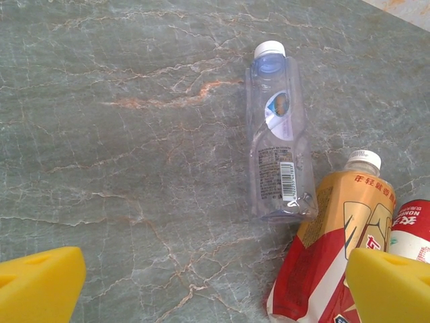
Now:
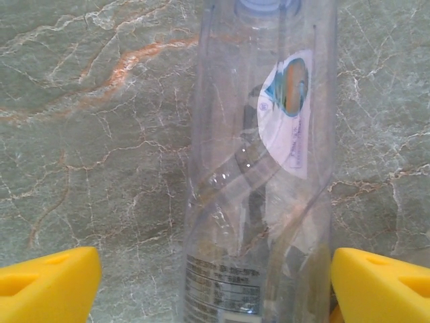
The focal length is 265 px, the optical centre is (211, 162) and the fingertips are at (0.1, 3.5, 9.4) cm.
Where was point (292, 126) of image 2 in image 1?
[282, 121]
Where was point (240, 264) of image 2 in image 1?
[283, 145]
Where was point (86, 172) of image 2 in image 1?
[191, 132]
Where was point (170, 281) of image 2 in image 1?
[233, 188]
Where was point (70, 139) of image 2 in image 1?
[183, 116]
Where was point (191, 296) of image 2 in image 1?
[264, 163]
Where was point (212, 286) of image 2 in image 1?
[274, 155]
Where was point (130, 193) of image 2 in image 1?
[212, 144]
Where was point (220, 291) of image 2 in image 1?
[277, 155]
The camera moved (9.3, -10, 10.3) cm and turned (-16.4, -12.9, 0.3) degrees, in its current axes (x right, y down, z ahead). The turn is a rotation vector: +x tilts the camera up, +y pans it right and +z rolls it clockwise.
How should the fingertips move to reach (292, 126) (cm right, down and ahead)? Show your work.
Match in image 1: (282, 121)
Lens distortion: small
With the camera's turn undone = (282, 121) rotated by (16.4, 12.9, -0.3) degrees = (362, 28)
Shift in y = 28 − 126 = -98 px
Pixels from centre = 28 − 162 = -134 px
Depth = (focal length × move down − pixels from centre × move ahead) ÷ shift = (265 × (-10) − (-134) × 10.3) ÷ (-98) = (-2650 − (-1380.2)) ÷ (-98) = -1269.8 ÷ (-98) = 13.0 cm
Right of the camera = (x − centre x) × depth ÷ focal length = (292 − 211) × 13.0 ÷ 265 = 4.0 cm
Down from the camera = (y − centre y) × depth ÷ focal length = (126 − 162) × 13.0 ÷ 265 = -1.8 cm
Offset = (right, down, depth) − fingertips = (4.0, -1.8, 13.0) − (0.1, 3.5, 9.4) = (3.9, -5.3, 3.6) cm
Between the fingers? no
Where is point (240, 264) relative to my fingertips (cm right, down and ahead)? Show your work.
Match in image 1: (283, 145)
Lens distortion: small
With the camera's turn undone = (283, 145) rotated by (16.4, 12.9, -0.3) degrees = (360, 58)
Shift in y = 58 − 264 = -206 px
Pixels from centre = 58 − 162 = -104 px
Depth = (focal length × move down − pixels from centre × move ahead) ÷ shift = (265 × (-10) − (-104) × 10.3) ÷ (-206) = (-2650 − (-1071.2)) ÷ (-206) = -1578.8 ÷ (-206) = 7.7 cm
Right of the camera = (x − centre x) × depth ÷ focal length = (240 − 211) × 7.7 ÷ 265 = 0.8 cm
Down from the camera = (y − centre y) × depth ÷ focal length = (264 − 162) × 7.7 ÷ 265 = 3.0 cm
Offset = (right, down, depth) − fingertips = (0.8, 3.0, 7.7) − (0.1, 3.5, 9.4) = (0.7, -0.5, -1.7) cm
Between the fingers? maybe
